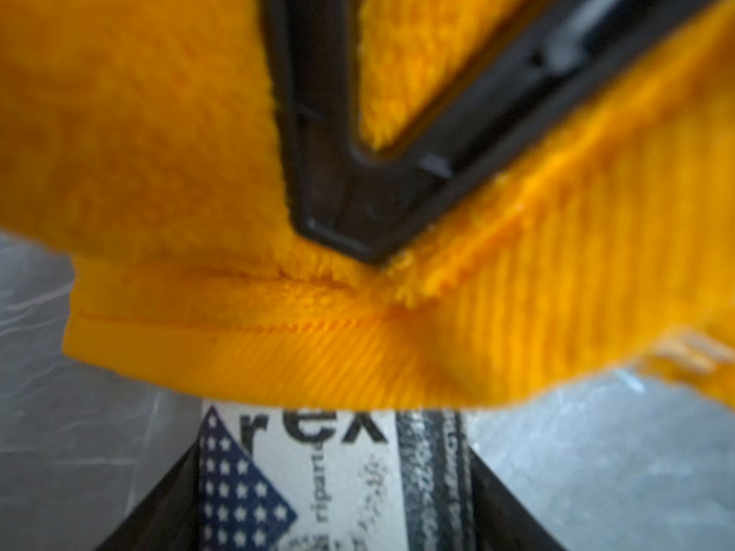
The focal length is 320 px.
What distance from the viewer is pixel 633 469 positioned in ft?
0.349

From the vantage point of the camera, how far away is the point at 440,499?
2.82 inches

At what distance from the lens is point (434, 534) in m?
0.070

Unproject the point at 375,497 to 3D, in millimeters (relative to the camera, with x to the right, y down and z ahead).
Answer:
(1, 43, 68)

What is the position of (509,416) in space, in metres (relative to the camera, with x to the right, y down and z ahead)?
(0.042, 0.040, 0.105)

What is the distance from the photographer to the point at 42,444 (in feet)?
0.309

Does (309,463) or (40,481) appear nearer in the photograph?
(309,463)

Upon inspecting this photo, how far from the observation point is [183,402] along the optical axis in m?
0.098

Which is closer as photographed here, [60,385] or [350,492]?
[350,492]

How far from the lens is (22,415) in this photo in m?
0.095

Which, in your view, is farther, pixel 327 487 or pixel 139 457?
pixel 139 457

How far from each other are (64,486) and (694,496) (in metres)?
0.192

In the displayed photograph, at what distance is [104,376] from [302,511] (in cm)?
8.1

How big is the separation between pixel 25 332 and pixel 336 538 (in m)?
0.118

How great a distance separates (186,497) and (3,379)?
0.290 ft

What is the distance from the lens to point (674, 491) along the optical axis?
0.107 m

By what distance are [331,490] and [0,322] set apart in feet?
0.407

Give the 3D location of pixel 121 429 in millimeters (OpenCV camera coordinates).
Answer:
(-80, 47, 96)

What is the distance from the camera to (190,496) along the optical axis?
0.221 ft

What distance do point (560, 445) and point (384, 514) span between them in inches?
2.60

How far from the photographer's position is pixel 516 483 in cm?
10.4
